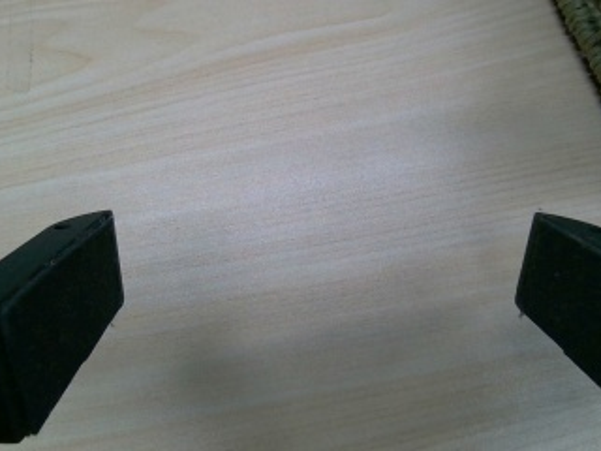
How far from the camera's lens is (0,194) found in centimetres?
13.7

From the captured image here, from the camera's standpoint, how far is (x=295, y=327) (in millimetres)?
118

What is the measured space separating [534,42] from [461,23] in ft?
0.086

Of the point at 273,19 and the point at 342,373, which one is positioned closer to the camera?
the point at 342,373

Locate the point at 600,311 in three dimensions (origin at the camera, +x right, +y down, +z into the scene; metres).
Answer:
(0.054, 0.015, 0.074)

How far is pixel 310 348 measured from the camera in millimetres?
116

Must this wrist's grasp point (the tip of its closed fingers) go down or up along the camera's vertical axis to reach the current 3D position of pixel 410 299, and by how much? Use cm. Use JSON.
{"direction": "down", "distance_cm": 1.9}

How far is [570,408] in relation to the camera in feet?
0.352

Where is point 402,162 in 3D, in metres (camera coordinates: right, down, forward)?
(0.033, -0.020, 0.133)

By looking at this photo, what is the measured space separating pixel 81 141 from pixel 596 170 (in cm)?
17.1

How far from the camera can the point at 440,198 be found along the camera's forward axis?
128 mm

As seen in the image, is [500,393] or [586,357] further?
[500,393]

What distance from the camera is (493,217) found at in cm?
12.5

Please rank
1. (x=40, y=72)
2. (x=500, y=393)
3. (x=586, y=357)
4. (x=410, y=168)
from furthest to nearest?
1. (x=40, y=72)
2. (x=410, y=168)
3. (x=500, y=393)
4. (x=586, y=357)

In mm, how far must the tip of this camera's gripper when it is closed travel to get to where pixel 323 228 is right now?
15

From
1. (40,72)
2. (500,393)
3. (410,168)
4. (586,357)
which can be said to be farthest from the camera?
(40,72)

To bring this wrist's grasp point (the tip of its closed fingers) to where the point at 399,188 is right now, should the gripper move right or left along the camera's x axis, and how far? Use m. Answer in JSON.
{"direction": "right", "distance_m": 0.024}

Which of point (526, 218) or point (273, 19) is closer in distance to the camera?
point (526, 218)

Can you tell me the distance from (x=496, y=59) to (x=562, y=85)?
23 mm

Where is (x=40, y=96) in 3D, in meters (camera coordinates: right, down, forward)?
(-0.098, -0.048, 0.150)

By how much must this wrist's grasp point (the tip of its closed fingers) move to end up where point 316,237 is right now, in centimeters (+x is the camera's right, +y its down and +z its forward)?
(-0.2, 0.2, 1.4)

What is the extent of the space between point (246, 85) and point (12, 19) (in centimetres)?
10.7

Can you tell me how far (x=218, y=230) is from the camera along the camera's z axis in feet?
0.423

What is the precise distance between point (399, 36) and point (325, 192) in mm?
68

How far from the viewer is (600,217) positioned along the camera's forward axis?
12.3cm

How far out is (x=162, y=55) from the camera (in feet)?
0.503

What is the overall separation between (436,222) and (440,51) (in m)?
0.066
